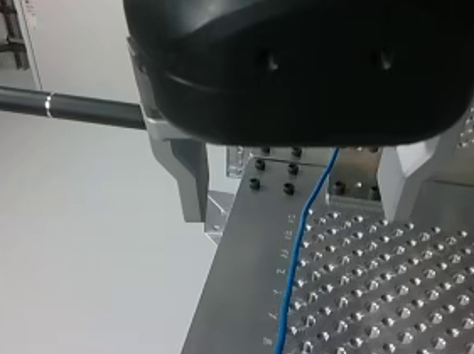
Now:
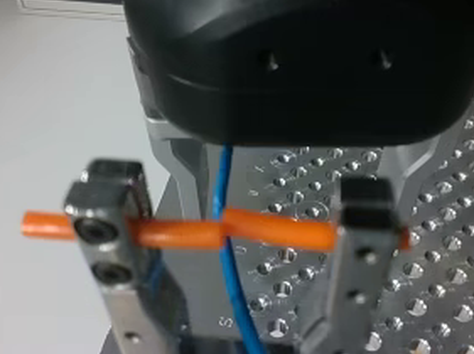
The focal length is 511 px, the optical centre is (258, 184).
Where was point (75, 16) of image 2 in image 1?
hidden
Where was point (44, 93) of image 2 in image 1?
[53, 178]
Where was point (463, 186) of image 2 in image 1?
[456, 343]
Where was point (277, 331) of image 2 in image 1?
out of view
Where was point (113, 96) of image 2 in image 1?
[119, 184]
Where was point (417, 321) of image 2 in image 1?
out of view
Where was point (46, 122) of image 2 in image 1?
[52, 207]
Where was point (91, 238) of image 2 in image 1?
on the gripper
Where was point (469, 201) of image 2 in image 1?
out of view
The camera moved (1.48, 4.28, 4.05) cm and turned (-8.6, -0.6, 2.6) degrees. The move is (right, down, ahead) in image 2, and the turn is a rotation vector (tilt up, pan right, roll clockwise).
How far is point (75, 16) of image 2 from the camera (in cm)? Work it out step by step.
In image 1: hidden, so can't triangulate
Depth ≈ 181.6 cm
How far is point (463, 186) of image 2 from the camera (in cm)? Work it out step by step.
In image 1: (456, 343)
Lens distortion: small
Without the rotation = (456, 343) rotated by (8.6, 0.6, -2.6) degrees = (461, 254)
Shift in y = 254 - 186 = 68 px
Pixels from centre = 254 - 184 = 70 px
Depth = (focal length · move down - pixels from centre · move ahead) / shift = (511 · 4.28 - 70 · 4.05) / 68 = (2187.08 - 283.5) / 68 = 1903.58 / 68 = 28.0 cm
